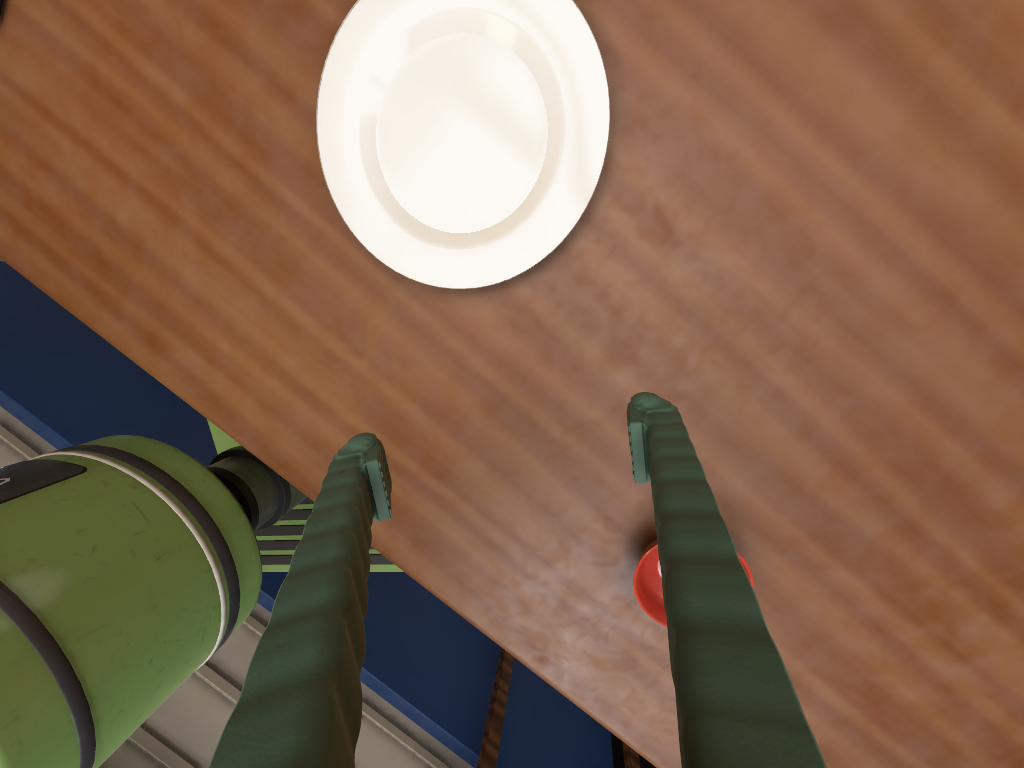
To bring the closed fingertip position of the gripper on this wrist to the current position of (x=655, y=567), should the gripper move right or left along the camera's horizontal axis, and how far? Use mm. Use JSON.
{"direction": "right", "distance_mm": 167}

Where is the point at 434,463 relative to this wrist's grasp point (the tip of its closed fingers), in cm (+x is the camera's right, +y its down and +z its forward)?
(-9.0, 5.9, 23.2)

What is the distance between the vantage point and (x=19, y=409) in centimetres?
109.6

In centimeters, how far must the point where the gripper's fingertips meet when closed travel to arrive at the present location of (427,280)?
23.2

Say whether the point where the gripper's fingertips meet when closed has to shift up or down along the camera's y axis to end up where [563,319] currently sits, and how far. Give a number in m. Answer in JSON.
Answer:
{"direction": "up", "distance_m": 0.103}

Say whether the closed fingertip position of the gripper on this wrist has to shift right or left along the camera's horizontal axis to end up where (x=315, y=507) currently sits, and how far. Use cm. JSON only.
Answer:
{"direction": "left", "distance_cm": 7.5}

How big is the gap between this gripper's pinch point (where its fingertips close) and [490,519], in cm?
27.1

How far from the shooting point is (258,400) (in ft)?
1.577

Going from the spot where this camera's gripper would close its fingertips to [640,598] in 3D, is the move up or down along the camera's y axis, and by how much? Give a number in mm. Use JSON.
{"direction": "down", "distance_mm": 200}

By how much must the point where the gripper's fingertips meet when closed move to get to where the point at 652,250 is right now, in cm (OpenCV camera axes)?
(13.8, -16.5, 14.1)

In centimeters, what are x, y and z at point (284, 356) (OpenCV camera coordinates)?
(-27.2, -3.3, 46.1)

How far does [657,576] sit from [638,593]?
0.115ft

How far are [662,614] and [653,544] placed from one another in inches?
3.53

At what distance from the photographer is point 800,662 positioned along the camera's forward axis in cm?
44.9

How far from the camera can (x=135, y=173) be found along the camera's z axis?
436 mm

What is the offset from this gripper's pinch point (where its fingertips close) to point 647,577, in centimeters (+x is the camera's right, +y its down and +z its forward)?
(15.8, 18.5, 21.0)

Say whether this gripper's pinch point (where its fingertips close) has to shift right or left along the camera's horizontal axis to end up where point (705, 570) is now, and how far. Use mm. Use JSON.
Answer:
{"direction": "right", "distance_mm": 46}

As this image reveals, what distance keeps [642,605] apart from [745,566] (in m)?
0.115

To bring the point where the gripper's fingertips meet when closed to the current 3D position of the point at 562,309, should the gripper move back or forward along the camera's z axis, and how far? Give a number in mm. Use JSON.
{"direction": "forward", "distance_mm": 167}

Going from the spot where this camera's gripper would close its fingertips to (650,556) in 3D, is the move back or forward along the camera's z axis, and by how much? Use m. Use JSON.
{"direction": "forward", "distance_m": 0.204}
